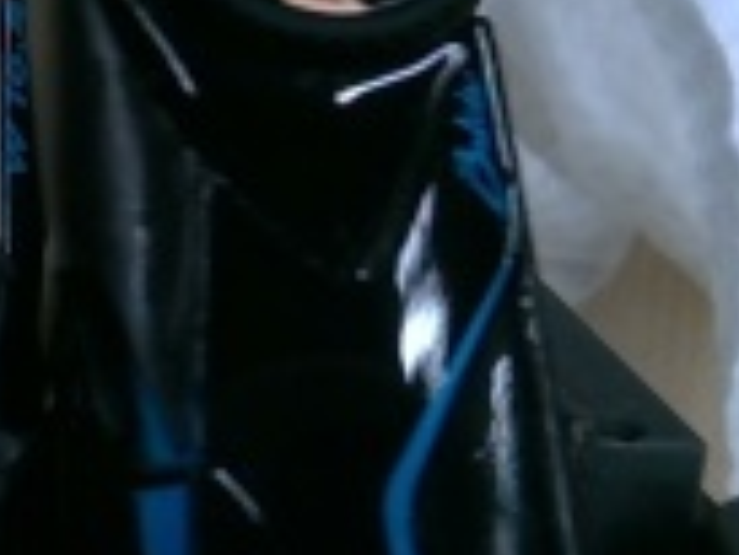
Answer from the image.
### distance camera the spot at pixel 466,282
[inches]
Looks like 3 in.

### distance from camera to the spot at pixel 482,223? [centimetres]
Estimated at 7 cm.

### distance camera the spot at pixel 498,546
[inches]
I'd estimate 3 in.

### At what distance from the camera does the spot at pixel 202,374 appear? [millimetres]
66 mm, roughly.

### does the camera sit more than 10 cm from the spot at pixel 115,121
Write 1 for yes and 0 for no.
0

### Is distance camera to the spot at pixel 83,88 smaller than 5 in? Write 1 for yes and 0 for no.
1

